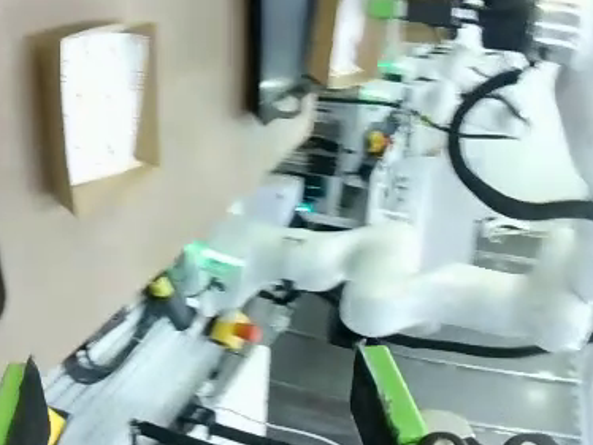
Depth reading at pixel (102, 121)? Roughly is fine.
49 cm.
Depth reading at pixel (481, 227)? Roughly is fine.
376 cm.
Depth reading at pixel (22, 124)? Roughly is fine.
40 cm.
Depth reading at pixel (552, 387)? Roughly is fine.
413 cm.
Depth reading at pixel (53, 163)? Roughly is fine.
43 cm.
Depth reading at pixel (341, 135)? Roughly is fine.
252 cm.
